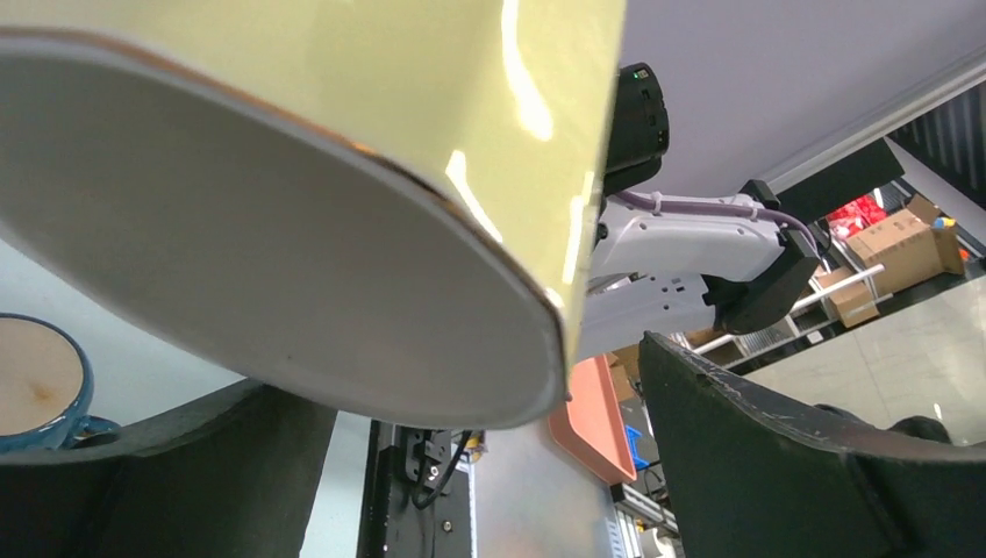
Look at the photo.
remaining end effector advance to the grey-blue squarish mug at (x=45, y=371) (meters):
0.049
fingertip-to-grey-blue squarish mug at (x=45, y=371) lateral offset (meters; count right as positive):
-0.234
